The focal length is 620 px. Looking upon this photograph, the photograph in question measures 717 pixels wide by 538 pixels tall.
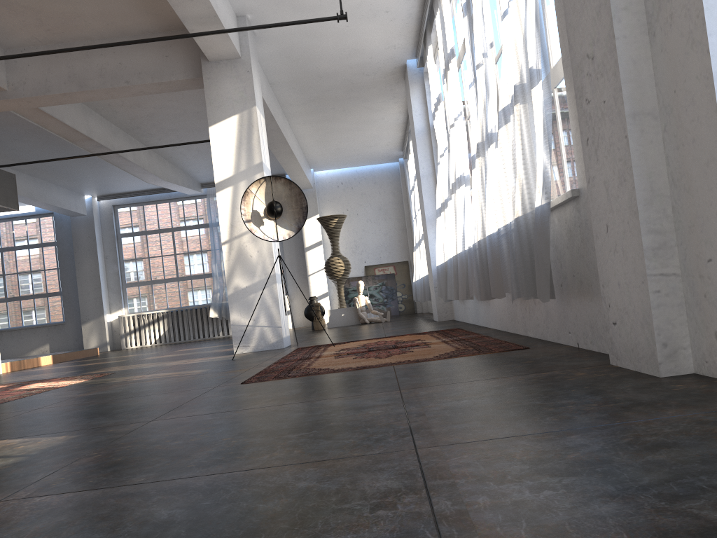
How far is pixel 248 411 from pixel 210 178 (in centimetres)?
1367

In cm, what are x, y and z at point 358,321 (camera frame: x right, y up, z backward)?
(-53, -79, -1271)

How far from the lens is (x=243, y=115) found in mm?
7328

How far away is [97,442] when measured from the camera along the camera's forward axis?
2345mm

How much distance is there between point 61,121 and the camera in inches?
347

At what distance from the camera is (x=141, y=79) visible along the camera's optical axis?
749 cm

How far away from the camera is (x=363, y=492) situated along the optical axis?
1.31m

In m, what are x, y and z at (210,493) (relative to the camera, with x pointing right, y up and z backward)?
(-0.41, -0.49, -1.45)

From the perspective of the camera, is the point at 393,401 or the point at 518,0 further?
the point at 518,0

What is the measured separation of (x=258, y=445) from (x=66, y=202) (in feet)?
48.6

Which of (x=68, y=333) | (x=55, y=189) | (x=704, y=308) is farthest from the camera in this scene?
(x=68, y=333)

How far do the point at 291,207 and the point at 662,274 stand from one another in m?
5.15

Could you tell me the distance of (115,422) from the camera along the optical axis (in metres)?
2.83

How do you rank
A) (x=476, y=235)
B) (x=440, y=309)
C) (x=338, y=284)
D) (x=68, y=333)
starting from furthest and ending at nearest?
(x=68, y=333) → (x=338, y=284) → (x=440, y=309) → (x=476, y=235)

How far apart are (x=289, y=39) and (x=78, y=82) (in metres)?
2.65

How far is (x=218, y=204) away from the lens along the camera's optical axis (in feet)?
23.9

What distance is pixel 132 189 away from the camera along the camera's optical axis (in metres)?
15.6

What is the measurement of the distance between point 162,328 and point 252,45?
32.6 ft

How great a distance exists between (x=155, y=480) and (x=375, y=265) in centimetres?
1461

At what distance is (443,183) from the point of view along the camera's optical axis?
8250 mm

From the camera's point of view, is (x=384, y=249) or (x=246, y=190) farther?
(x=384, y=249)

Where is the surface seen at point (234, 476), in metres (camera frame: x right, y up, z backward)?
(-0.38, -0.50, -1.58)

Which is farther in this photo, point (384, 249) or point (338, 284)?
point (384, 249)
